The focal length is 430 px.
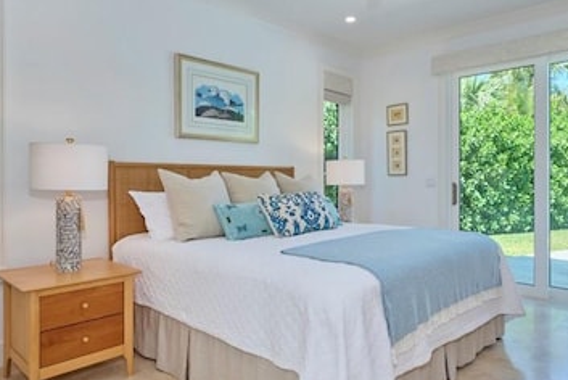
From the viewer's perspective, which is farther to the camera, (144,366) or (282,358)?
(144,366)

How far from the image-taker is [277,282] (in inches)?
75.9

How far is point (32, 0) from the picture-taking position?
2.78 m

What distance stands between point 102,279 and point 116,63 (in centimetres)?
163

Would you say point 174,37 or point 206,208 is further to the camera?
point 174,37

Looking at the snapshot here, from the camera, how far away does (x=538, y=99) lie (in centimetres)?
397

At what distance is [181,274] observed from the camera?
245 cm

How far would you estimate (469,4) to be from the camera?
382 cm

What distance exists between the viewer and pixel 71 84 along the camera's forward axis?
2.95 metres

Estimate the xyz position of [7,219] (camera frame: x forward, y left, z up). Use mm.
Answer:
(2688, 1683, -180)

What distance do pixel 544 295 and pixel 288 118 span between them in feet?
9.82

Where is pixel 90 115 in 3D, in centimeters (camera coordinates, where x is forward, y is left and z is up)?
(305, 134, 52)

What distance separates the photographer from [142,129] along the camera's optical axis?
3350 millimetres

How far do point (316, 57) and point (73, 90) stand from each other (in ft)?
8.71

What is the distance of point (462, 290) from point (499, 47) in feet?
9.11

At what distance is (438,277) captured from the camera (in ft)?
7.39

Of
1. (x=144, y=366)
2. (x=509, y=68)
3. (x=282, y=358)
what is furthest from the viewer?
(x=509, y=68)

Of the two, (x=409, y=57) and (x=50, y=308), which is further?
(x=409, y=57)

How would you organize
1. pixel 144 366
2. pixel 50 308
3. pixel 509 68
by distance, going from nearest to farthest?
pixel 50 308, pixel 144 366, pixel 509 68

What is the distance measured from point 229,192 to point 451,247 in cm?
164

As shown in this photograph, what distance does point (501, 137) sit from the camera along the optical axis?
14.0 ft

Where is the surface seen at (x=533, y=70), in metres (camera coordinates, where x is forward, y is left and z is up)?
(4.02, -2.37, 1.14)

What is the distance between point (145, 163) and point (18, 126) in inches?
33.7
